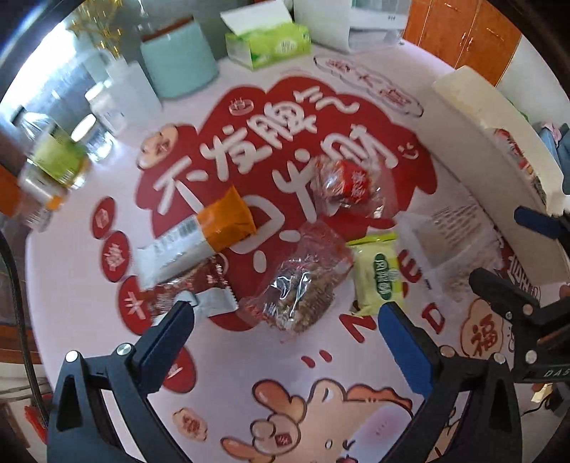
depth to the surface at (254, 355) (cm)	16.3
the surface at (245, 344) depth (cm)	16.6
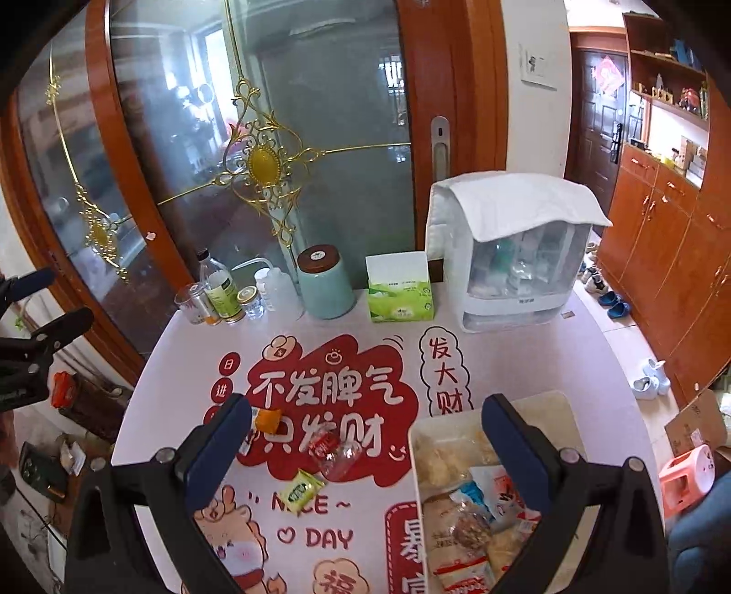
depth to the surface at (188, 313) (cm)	64.1
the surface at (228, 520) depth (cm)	32.3
